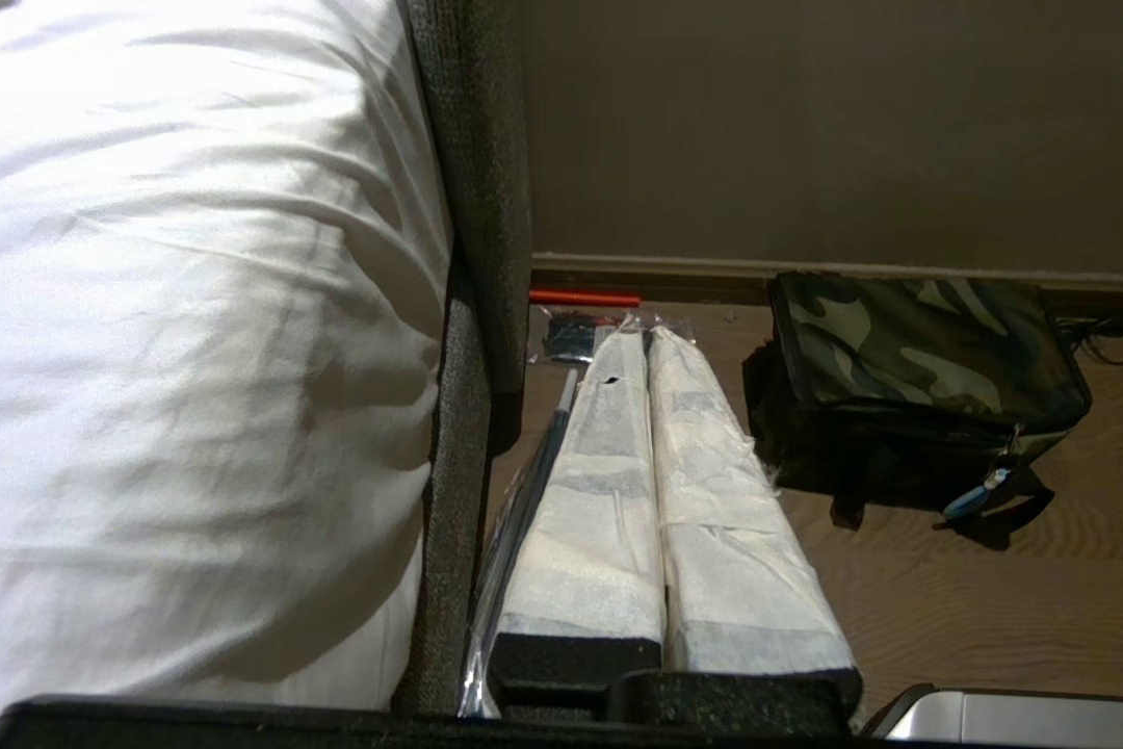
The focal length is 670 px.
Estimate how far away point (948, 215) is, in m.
0.845
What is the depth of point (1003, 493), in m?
0.726
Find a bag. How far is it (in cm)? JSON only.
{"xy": [918, 388], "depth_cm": 69.8}
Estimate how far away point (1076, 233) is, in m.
0.858
